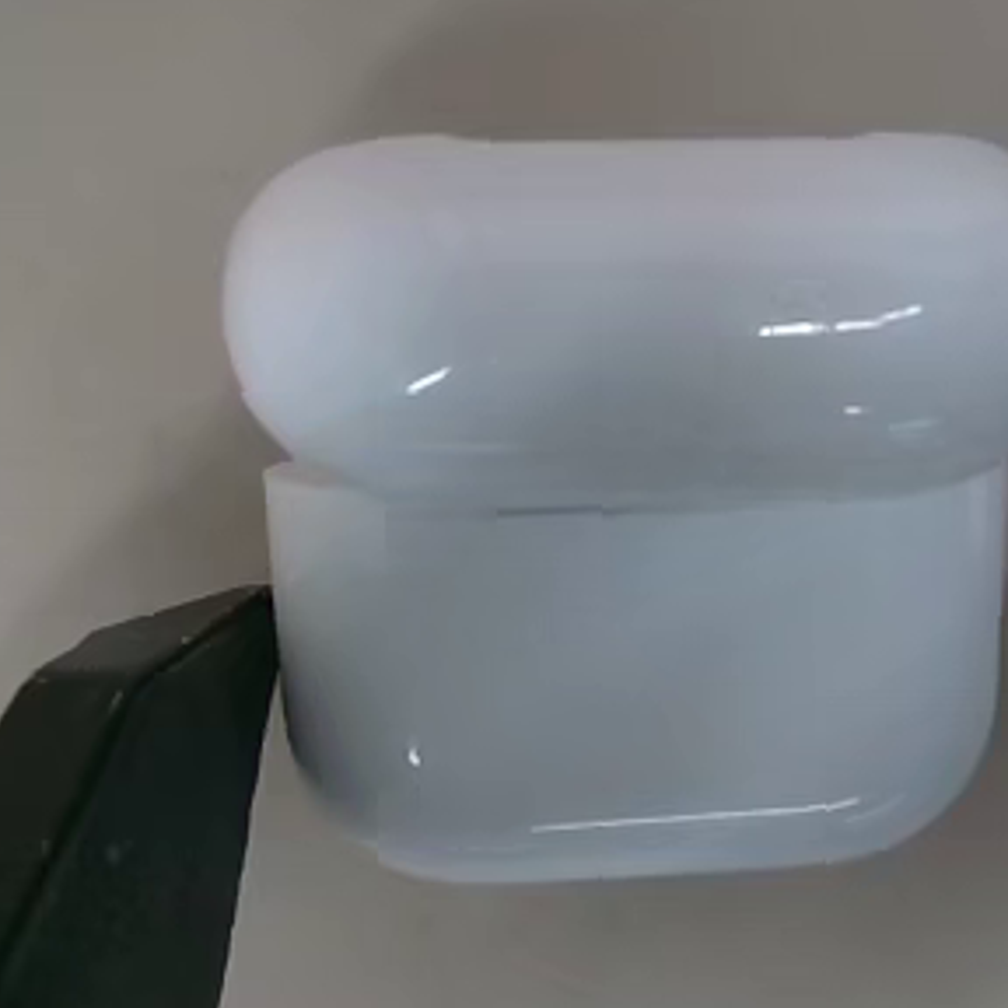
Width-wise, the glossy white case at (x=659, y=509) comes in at 46 mm.
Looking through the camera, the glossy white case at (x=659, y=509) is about 81 mm away.
